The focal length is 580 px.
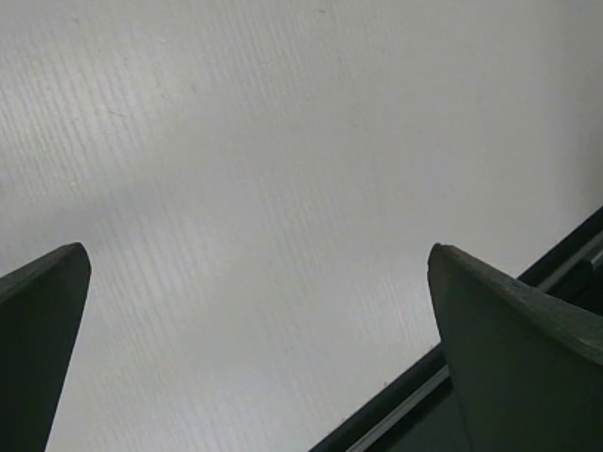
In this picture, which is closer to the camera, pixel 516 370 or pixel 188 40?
pixel 516 370

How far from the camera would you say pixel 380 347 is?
14.22 inches

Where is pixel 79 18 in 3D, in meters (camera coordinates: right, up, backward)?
(-0.089, 0.083, -0.222)

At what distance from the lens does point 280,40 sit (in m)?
0.282

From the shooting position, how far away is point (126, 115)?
240 mm

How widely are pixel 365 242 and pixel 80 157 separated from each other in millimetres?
172

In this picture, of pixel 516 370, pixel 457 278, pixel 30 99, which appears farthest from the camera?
pixel 30 99

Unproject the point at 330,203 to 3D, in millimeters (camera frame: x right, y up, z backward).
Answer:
(15, 13, -318)

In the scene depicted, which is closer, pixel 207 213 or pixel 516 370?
pixel 516 370

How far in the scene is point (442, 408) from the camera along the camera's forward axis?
406mm

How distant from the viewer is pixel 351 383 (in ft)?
1.147

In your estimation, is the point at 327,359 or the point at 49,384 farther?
the point at 327,359

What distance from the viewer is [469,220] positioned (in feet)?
1.304

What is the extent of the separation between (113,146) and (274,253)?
0.332ft

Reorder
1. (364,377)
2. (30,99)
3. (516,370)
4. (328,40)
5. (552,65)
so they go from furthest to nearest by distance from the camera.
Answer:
1. (552,65)
2. (364,377)
3. (328,40)
4. (30,99)
5. (516,370)

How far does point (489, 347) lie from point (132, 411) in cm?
19.6

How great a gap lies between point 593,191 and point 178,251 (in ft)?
1.265

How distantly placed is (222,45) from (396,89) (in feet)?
0.387

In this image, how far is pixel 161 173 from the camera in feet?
0.834

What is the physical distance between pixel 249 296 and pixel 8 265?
116mm

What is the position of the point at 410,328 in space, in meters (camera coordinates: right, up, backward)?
(0.068, -0.064, -0.376)

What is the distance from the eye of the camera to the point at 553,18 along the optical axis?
42.9 cm

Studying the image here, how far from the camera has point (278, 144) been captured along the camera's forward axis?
0.955ft
